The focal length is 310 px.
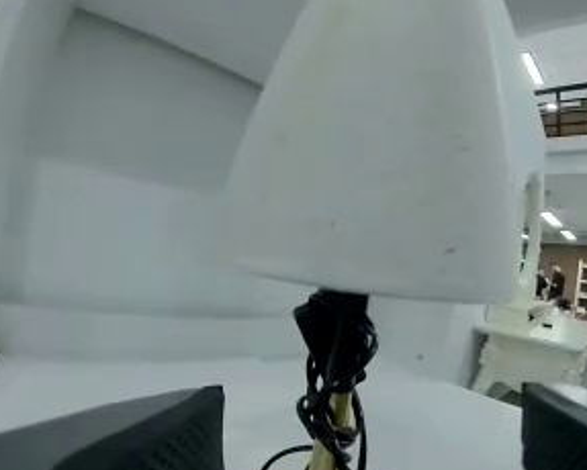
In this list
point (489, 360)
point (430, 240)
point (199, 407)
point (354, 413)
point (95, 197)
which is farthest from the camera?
point (489, 360)

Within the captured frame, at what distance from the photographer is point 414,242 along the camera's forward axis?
10.0 cm

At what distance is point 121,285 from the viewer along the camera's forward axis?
1.523ft

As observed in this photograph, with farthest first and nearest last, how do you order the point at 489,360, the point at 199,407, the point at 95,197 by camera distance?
the point at 489,360
the point at 95,197
the point at 199,407

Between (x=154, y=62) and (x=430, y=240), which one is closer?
(x=430, y=240)

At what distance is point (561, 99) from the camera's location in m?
3.05

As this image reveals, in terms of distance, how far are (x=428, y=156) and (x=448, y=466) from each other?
1.182ft

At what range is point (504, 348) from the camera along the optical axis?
3.343 feet

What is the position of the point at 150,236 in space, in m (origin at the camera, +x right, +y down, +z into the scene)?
(-0.223, 0.001, 0.485)

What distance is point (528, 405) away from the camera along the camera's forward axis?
61 millimetres

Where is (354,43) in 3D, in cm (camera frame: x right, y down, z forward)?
(2.0, -7.3, 10.6)

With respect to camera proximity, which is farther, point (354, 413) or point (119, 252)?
point (119, 252)

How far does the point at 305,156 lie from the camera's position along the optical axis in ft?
0.38

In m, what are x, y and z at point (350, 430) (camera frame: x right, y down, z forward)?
(0.028, 0.112, 0.158)

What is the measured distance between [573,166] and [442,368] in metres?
3.90

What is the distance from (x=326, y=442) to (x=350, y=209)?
0.421ft

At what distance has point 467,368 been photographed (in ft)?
3.67

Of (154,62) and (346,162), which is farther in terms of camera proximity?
(154,62)

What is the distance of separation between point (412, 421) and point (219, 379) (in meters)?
0.29

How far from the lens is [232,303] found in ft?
1.84

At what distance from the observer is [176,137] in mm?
497

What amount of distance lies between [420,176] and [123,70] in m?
0.52

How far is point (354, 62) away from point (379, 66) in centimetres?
1.4
